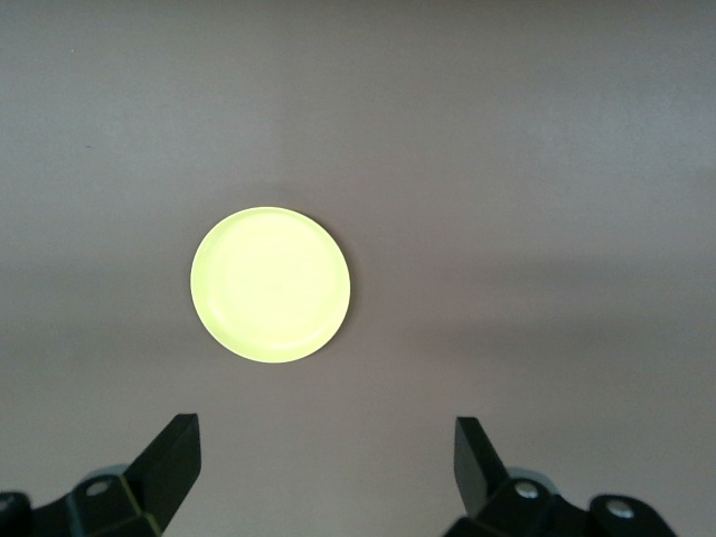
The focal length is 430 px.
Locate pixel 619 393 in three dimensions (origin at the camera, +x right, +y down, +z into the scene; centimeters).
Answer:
(31.8, 15.1, 52.8)

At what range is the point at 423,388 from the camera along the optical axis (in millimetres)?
535

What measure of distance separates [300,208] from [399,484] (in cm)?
37.6

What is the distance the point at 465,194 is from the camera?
0.492 metres

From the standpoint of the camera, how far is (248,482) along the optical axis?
56.9 cm

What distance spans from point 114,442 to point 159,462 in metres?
0.546

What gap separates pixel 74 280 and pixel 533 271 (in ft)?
1.810

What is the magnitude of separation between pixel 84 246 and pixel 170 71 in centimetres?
23.1

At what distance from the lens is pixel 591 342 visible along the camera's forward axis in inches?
20.39

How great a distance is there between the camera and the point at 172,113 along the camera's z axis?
486 millimetres

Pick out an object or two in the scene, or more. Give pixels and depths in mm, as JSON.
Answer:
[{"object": "yellow plate", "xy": [271, 284], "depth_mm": 514}]

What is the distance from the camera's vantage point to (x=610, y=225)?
1.619 feet

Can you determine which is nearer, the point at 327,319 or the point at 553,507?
the point at 553,507

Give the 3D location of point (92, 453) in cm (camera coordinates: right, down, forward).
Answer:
(-35.5, 24.3, 56.7)

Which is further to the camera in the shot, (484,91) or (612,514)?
(484,91)

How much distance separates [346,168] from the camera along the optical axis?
49.1 cm

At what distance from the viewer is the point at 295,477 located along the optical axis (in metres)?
0.565

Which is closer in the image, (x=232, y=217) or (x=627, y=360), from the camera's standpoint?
(x=232, y=217)
